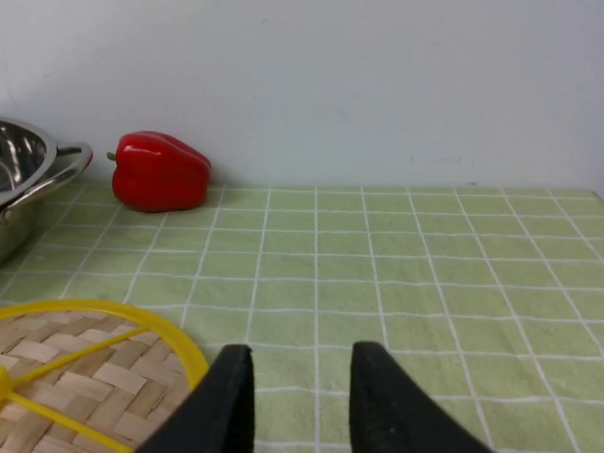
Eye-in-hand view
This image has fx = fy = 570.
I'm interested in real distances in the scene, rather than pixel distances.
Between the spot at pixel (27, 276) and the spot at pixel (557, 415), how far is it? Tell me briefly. Around 399mm.
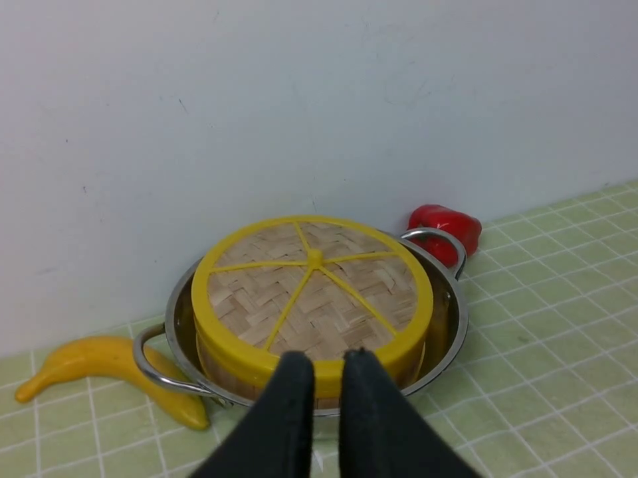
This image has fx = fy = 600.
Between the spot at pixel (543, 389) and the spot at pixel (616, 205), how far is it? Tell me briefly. Around 421mm.
